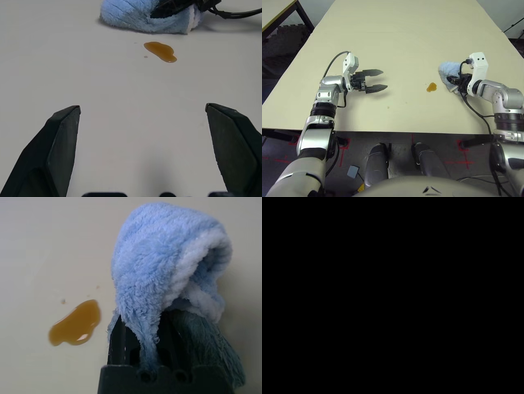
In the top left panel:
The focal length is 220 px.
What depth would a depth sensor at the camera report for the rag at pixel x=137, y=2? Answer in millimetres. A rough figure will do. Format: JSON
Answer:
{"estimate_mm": 341}
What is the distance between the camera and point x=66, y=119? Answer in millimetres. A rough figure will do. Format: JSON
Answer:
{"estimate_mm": 100}
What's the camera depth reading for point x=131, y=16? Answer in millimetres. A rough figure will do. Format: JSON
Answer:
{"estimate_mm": 344}
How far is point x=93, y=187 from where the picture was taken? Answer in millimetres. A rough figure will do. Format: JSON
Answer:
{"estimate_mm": 161}
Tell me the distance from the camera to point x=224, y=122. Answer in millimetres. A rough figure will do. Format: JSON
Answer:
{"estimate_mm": 106}
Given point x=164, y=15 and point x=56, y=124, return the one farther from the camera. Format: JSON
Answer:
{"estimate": "point x=164, y=15"}
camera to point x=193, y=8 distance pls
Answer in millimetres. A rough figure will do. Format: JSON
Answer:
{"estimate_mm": 343}
